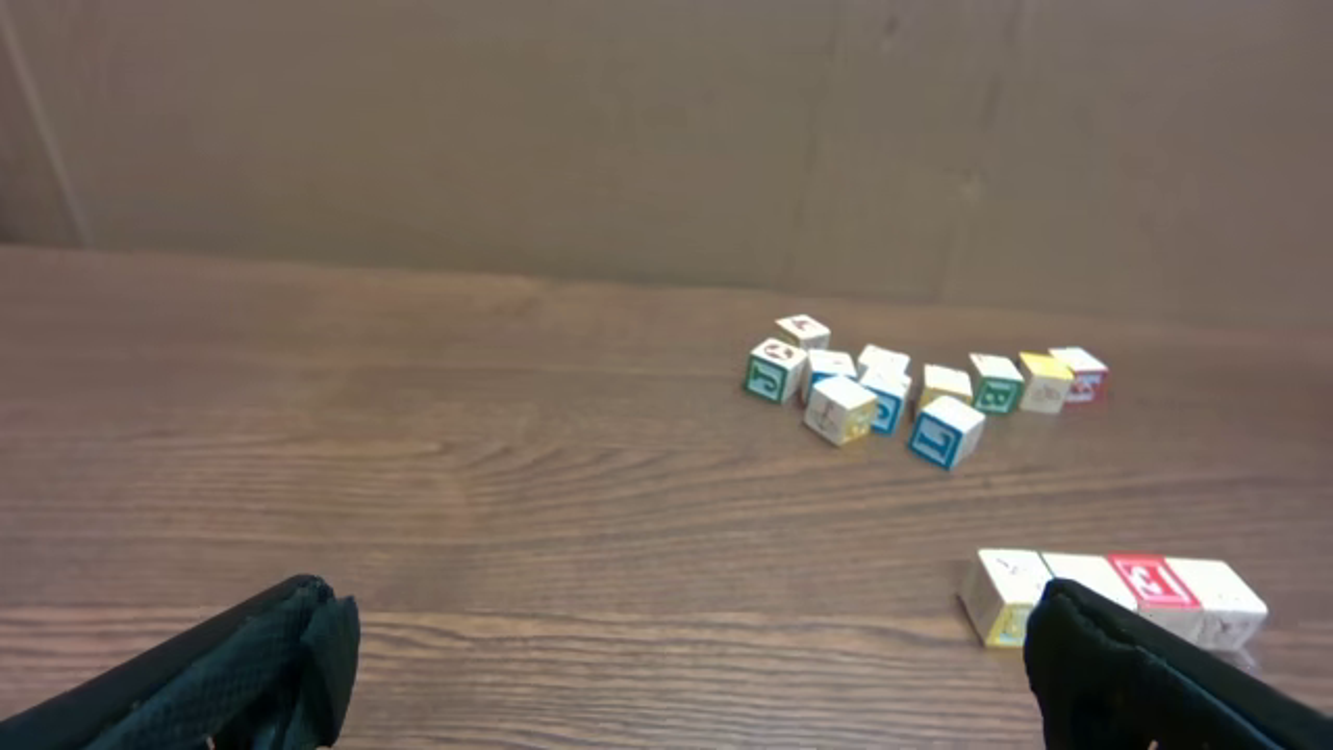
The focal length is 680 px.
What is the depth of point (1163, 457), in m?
0.45
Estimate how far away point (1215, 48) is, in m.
0.54
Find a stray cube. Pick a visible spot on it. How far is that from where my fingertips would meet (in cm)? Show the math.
Where the fingertips would meet: pixel (662, 616), depth ≈ 9.5 cm
Stray cube: pixel (840, 413), depth ≈ 41.4 cm
Ahead = object depth − fingertip depth = 41.4 − 9.5 = 31.9 cm
Right of the fingertips ≈ 10.5 cm
Down from the fingertips ≈ -1.1 cm
Straight-line distance = √(ahead² + right² + down²) = √(31.9² + 10.5² + (-1.1)²) = 33.6 cm
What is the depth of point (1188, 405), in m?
0.52
